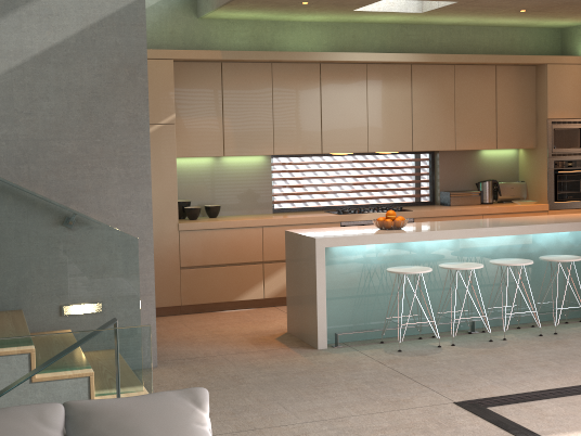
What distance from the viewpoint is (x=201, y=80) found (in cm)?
957

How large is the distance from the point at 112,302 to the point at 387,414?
1.80m

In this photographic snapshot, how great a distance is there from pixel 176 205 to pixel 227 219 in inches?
23.0

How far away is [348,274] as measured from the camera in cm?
793

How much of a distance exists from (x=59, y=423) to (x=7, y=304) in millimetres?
2749

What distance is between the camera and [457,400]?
20.0 feet

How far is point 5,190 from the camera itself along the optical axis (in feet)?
18.4

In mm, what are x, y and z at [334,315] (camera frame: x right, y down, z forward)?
(366, 800, 7920)

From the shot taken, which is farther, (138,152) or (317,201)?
(317,201)

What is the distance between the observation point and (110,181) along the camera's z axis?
712 centimetres

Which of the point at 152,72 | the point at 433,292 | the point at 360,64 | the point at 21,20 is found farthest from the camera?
the point at 360,64

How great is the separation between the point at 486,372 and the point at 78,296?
2.90 meters

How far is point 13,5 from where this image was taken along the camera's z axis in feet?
22.4

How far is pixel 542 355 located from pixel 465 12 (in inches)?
156

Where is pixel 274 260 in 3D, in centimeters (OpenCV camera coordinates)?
(-15, 43, 972)

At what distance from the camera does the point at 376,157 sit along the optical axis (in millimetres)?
10801

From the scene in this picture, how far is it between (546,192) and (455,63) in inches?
71.1

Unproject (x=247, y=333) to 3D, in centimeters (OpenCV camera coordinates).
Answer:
(-37, 101, 846)

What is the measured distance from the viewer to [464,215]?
10366 millimetres

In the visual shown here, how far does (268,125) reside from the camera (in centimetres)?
982

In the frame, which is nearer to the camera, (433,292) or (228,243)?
(433,292)

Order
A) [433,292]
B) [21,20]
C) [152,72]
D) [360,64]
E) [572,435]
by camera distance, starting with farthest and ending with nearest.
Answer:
[360,64], [152,72], [433,292], [21,20], [572,435]

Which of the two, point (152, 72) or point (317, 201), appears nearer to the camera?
point (152, 72)
